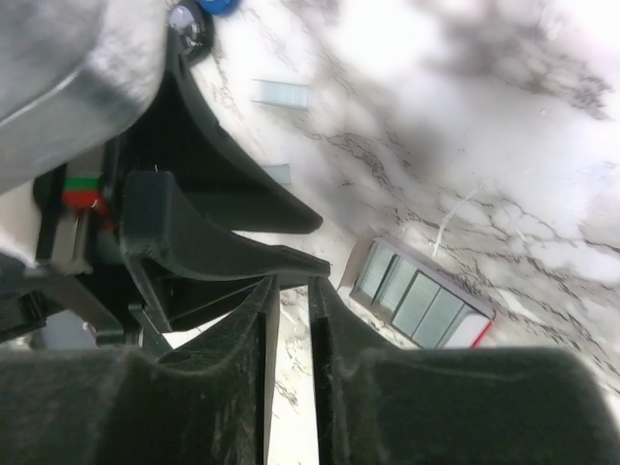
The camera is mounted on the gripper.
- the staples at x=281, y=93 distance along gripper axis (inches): 5
